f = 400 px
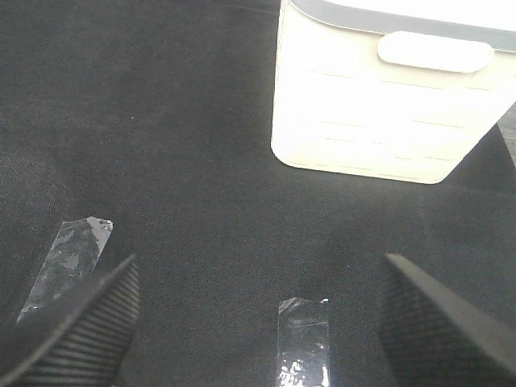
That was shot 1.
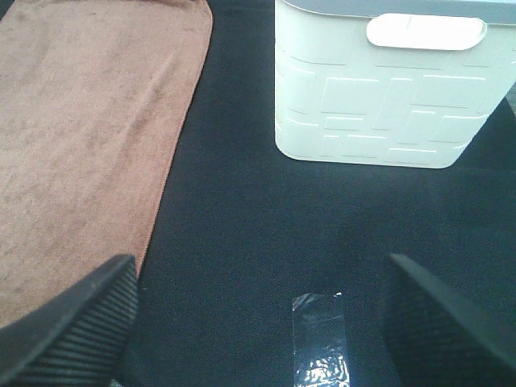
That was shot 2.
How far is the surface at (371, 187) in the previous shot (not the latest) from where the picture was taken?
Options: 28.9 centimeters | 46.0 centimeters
46.0 centimeters
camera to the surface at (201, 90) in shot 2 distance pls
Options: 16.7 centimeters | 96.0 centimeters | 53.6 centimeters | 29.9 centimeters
53.6 centimeters
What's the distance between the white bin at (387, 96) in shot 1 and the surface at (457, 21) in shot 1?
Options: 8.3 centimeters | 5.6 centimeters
8.3 centimeters
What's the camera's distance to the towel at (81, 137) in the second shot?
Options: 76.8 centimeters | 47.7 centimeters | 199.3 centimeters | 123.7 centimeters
47.7 centimeters
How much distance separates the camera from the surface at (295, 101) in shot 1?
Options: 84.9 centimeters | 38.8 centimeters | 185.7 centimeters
38.8 centimeters
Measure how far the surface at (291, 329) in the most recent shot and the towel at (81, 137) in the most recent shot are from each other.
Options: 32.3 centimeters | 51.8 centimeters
32.3 centimeters
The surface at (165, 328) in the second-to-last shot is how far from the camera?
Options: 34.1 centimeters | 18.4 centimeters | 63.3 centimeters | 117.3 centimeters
34.1 centimeters
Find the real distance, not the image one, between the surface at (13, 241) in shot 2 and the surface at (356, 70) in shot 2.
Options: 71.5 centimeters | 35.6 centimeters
35.6 centimeters
